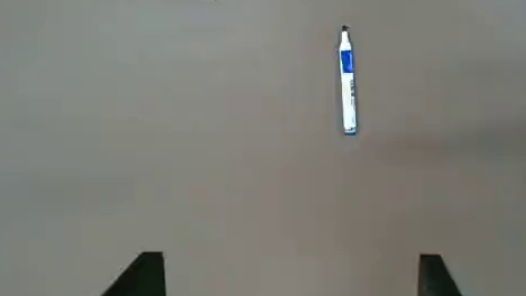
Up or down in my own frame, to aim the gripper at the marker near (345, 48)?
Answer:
up
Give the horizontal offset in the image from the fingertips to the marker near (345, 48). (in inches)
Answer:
right: 1.5 in
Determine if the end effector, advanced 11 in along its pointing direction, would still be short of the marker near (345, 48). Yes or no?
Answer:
yes
